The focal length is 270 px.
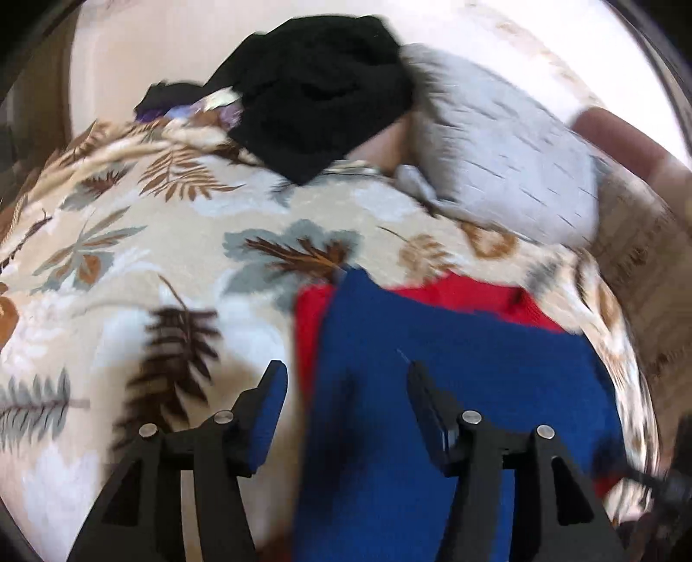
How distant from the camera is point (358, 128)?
1.284ft

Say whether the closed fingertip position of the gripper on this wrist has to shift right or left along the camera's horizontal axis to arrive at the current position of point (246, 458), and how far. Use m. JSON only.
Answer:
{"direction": "left", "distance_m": 0.028}

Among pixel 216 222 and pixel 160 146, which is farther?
pixel 160 146

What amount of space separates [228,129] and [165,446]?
473 millimetres

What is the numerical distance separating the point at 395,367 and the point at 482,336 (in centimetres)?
10.5

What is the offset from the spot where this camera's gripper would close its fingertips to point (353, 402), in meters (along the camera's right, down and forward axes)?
(0.005, 0.026, 0.016)

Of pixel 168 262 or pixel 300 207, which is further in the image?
pixel 300 207

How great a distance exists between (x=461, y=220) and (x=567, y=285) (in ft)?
0.868

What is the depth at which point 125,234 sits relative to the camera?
20.3 centimetres

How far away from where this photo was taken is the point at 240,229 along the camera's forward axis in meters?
0.253

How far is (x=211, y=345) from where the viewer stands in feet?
0.553

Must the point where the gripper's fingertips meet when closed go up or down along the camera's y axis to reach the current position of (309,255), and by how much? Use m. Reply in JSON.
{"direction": "up", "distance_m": 0.077}

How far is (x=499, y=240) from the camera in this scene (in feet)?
1.243

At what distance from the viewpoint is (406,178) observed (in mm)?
385

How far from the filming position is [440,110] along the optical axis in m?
0.330

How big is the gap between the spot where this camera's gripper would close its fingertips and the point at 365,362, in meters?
0.040

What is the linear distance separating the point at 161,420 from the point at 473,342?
247 mm

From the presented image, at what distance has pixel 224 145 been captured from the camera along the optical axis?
0.324 m

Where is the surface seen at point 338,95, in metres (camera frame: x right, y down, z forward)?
(-0.012, -0.334, 0.346)

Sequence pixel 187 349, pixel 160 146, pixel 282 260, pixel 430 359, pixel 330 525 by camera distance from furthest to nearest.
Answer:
1. pixel 160 146
2. pixel 282 260
3. pixel 430 359
4. pixel 187 349
5. pixel 330 525

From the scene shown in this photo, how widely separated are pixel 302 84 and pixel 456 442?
483 mm

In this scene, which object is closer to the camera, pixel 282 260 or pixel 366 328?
pixel 366 328

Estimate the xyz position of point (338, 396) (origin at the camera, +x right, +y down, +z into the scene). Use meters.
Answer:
(-0.004, 0.057, 0.145)

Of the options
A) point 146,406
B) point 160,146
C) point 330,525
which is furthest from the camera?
point 160,146

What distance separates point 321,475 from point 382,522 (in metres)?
0.043

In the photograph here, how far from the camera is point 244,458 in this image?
6.2 cm

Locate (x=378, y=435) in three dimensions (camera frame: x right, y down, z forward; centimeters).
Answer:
(1.9, 7.8, 13.6)
